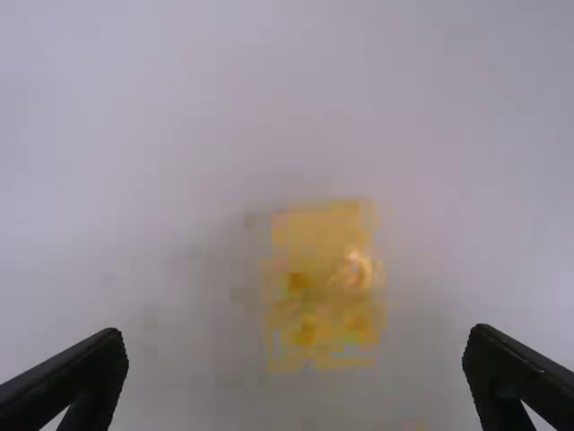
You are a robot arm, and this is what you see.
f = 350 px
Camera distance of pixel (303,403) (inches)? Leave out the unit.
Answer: 5.1
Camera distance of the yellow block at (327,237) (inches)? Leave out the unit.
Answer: 5.1
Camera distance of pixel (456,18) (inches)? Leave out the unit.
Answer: 5.1
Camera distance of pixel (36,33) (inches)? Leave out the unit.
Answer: 5.1
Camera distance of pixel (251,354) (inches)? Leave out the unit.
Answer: 5.1
